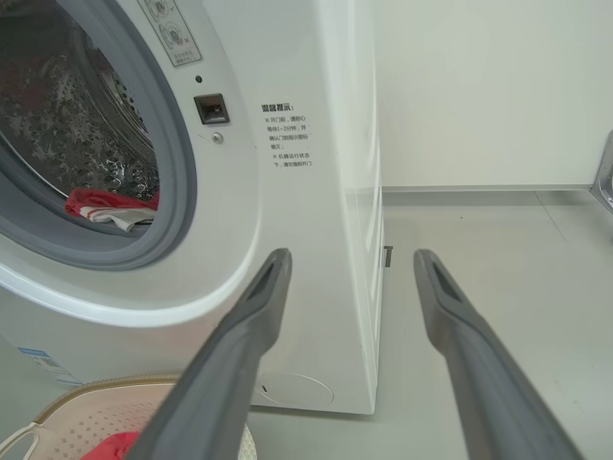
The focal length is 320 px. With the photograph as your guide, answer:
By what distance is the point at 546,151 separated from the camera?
724mm

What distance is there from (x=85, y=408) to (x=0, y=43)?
1.597ft

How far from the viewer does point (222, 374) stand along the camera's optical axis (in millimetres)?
67

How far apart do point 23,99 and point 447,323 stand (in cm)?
64.9

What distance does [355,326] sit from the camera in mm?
330

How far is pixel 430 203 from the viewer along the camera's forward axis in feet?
3.065

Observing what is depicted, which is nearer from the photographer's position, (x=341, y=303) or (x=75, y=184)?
(x=341, y=303)

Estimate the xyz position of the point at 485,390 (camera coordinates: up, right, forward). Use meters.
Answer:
(-0.033, 0.037, 0.059)

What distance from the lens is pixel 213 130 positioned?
25.5 cm

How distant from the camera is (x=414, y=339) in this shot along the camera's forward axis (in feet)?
1.832

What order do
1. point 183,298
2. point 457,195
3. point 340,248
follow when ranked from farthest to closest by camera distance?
point 457,195, point 183,298, point 340,248

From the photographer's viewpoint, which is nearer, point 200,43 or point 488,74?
point 200,43

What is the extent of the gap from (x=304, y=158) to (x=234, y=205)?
0.091 meters

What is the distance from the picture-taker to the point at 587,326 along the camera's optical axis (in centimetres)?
50.6

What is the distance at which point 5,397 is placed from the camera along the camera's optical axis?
2.028 feet

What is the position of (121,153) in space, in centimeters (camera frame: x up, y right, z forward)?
(15.0, -36.1, 66.6)

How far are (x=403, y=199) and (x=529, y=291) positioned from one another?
0.467 meters

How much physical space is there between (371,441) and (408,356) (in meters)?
0.160

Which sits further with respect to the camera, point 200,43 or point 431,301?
point 200,43

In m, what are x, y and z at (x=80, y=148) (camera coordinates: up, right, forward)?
(0.141, -0.394, 0.595)

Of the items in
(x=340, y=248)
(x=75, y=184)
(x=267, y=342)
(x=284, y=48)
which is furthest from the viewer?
(x=75, y=184)

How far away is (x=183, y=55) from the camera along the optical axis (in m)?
0.228

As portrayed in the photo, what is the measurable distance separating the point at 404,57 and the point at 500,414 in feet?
2.552
